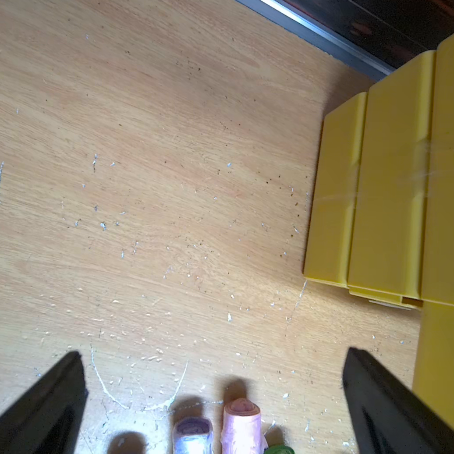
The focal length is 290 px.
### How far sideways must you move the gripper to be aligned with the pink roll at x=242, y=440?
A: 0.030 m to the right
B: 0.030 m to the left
A

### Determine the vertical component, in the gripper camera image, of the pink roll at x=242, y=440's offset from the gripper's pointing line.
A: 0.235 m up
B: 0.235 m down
B

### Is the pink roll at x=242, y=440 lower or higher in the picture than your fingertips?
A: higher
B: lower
B

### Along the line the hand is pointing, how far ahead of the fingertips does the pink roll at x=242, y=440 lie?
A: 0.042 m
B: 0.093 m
B

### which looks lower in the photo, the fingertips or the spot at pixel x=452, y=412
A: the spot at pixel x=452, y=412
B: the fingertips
A

